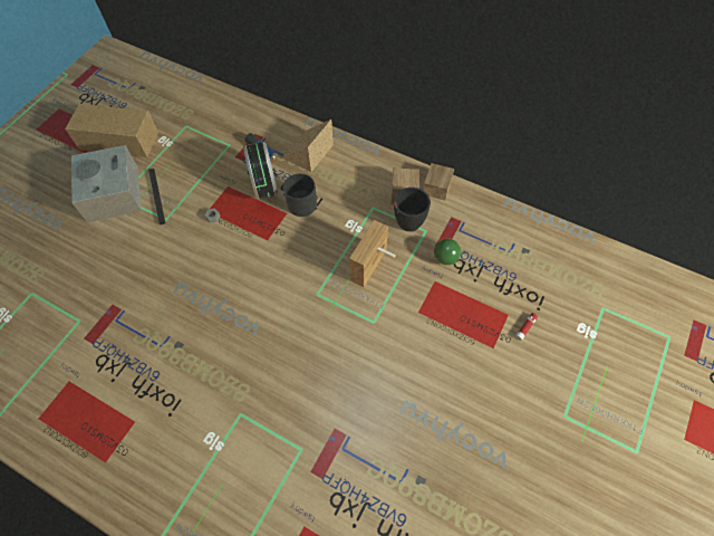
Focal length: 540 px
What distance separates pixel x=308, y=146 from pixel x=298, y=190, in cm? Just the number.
7.1
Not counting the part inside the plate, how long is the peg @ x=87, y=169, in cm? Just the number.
0.8
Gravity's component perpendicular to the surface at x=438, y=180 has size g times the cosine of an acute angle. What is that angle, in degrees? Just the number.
1
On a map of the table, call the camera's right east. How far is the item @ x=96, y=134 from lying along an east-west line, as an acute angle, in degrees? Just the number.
9
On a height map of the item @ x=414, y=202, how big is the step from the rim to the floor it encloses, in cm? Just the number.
5.1
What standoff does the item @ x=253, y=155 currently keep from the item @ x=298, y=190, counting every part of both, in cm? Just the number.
1.1
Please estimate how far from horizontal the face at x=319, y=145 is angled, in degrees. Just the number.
89
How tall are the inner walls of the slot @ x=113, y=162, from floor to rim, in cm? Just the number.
1.5
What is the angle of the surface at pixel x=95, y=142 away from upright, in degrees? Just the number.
0
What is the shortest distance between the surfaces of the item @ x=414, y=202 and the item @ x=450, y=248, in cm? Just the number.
3.9
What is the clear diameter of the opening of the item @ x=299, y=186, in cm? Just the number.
4.6
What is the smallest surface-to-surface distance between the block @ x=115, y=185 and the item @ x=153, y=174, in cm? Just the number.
1.9
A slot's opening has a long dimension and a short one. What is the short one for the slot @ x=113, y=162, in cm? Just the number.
1.2
